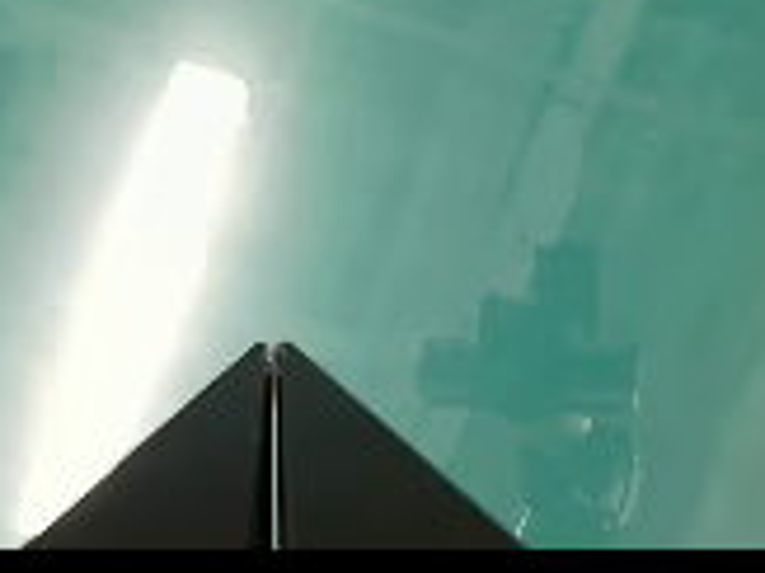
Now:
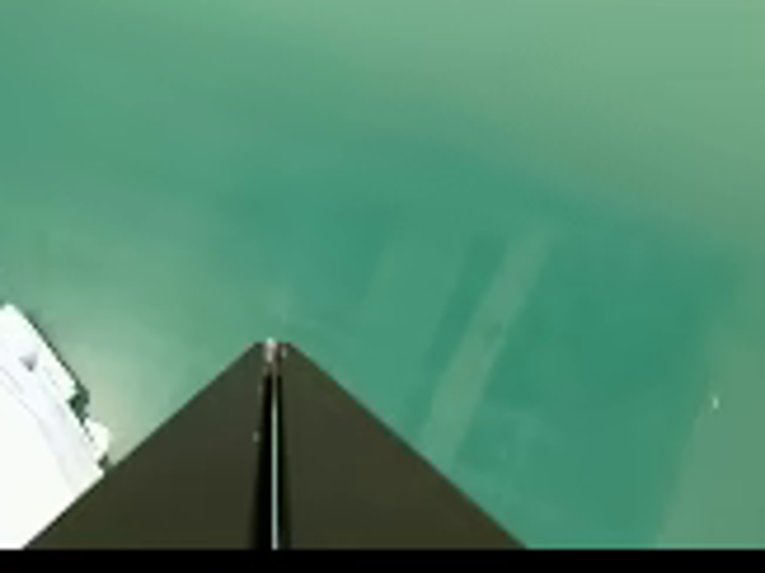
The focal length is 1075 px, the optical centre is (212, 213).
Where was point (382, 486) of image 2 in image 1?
on the gripper
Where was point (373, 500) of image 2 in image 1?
on the gripper
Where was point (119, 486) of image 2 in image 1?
on the gripper
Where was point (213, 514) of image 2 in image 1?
on the gripper
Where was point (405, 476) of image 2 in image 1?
on the gripper
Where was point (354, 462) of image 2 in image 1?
on the gripper
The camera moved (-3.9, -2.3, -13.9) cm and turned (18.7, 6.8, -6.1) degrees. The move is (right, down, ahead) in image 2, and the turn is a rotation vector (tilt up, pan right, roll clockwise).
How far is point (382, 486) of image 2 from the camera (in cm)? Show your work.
In image 1: it moves with the camera, so can't triangulate
Depth by eye ≈ 11.6 cm
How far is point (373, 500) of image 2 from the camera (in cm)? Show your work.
In image 1: it moves with the camera, so can't triangulate
Depth by eye ≈ 11.2 cm
